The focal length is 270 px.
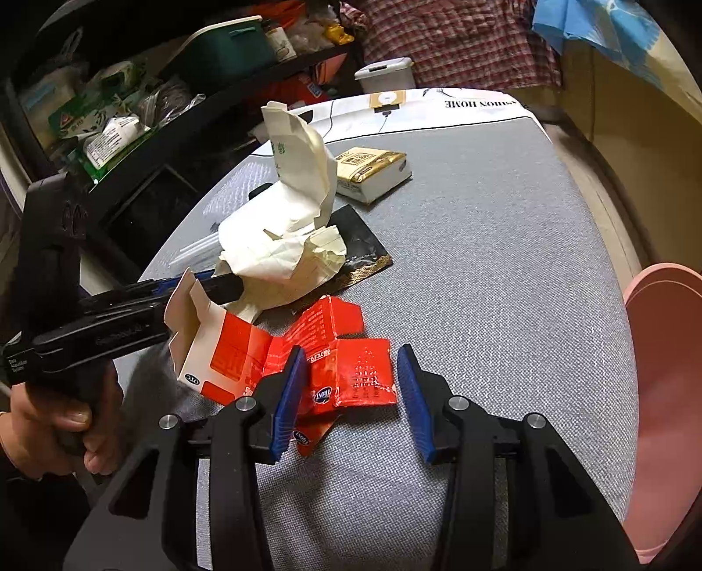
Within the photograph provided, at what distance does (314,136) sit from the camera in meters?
0.150

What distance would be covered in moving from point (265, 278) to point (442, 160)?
190 mm

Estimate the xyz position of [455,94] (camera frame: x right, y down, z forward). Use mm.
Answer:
(154, -285, 299)

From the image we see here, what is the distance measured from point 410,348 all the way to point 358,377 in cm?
2.5

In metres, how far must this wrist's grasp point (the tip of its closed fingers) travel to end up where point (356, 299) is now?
0.042

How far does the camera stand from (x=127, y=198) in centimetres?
33.2

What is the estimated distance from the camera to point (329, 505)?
0.090 m

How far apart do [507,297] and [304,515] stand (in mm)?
145

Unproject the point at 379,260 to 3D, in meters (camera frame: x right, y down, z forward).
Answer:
(0.018, -0.017, 0.168)

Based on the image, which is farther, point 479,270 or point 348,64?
point 348,64

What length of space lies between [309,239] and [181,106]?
0.465m

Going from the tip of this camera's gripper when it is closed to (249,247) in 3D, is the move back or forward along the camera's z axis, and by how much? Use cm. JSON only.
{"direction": "forward", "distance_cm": 1.9}

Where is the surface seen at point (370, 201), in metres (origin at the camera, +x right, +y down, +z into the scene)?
(0.015, -0.069, 0.207)

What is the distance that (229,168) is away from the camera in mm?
581

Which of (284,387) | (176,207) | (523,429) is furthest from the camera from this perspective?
(176,207)

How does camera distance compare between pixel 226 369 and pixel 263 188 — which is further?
pixel 263 188

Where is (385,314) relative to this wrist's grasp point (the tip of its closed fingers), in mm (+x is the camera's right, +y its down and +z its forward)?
(18, -22, 16)

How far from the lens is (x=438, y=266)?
0.151 meters

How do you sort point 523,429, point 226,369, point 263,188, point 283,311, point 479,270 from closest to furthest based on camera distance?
1. point 523,429
2. point 226,369
3. point 479,270
4. point 283,311
5. point 263,188

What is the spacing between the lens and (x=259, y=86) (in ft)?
1.409

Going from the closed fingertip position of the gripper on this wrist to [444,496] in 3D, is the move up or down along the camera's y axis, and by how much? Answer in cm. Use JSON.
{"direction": "down", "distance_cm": 4.6}

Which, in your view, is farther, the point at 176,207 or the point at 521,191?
the point at 176,207

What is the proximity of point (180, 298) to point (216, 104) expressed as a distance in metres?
0.440

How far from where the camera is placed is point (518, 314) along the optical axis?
113 millimetres

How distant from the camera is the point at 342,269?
0.568 ft

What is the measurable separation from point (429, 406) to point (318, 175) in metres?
0.154

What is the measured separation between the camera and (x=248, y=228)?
0.195m
